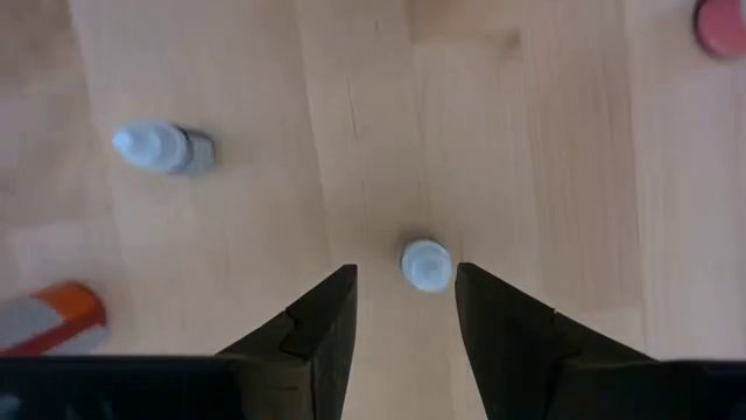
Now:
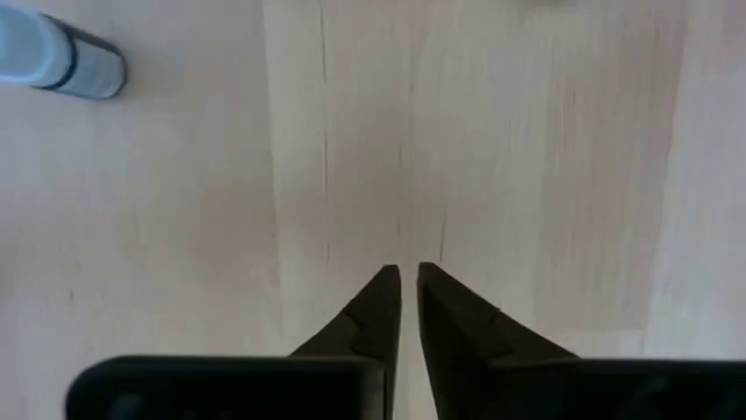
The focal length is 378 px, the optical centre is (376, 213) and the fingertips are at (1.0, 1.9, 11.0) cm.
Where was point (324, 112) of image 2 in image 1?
[358, 160]
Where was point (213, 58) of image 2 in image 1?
[276, 132]
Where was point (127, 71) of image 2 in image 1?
[216, 150]
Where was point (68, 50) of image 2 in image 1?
[187, 146]
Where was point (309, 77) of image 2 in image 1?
[344, 135]
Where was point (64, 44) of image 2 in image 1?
[185, 143]
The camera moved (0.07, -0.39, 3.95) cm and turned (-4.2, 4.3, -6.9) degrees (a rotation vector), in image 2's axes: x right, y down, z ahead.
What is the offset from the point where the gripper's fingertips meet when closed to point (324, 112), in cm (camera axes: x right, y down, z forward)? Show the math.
Match in image 1: (358, 160)
Lens distortion: small
Corrected for the turn = (358, 160) rotated by (4.2, -4.3, 6.9) degrees = (337, 128)
Disparity in y = 128 - 112 = 16 px
Pixels from centre = 128 - 213 = -85 px
Depth = (focal length × move down - pixels from centre × move ahead) / disparity = (378 × (-0.39) - (-85) × 3.95) / 16 = (-147.42 - (-335.75)) / 16 = 188.33 / 16 = 11.8 cm
Right of the camera = (x - centre x) × depth / focal length = (324 - 376) × 11.8 / 378 = -1.6 cm
Down from the camera = (y - centre y) × depth / focal length = (112 - 213) × 11.8 / 378 = -3.2 cm
Offset = (right, down, depth) - fingertips = (-1.6, -3.2, 11.8) - (1.0, 1.9, 11.0) = (-2.6, -5.1, 0.8) cm
Is that point where the fingertips would close? no
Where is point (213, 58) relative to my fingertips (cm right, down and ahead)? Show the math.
Match in image 1: (276, 132)
Lens distortion: small
Corrected for the turn = (276, 132) rotated by (4.2, -4.3, 6.9) degrees = (255, 87)
Disparity in x = 255 - 213 = 42 px
Pixels from centre = 255 - 376 = -121 px
Depth = (focal length × move right - pixels from centre × move ahead) / disparity = (378 × 0.07 - (-121) × 3.95) / 42 = (26.46 - (-477.95)) / 42 = 504.41 / 42 = 12.0 cm
Right of the camera = (x - centre x) × depth / focal length = (213 - 376) × 12.0 / 378 = -5.2 cm
Down from the camera = (y - centre y) × depth / focal length = (58 - 213) × 12.0 / 378 = -4.9 cm
Offset = (right, down, depth) - fingertips = (-5.2, -4.9, 12.0) - (1.0, 1.9, 11.0) = (-6.2, -6.8, 1.0) cm
Is that point where the fingertips would close? no
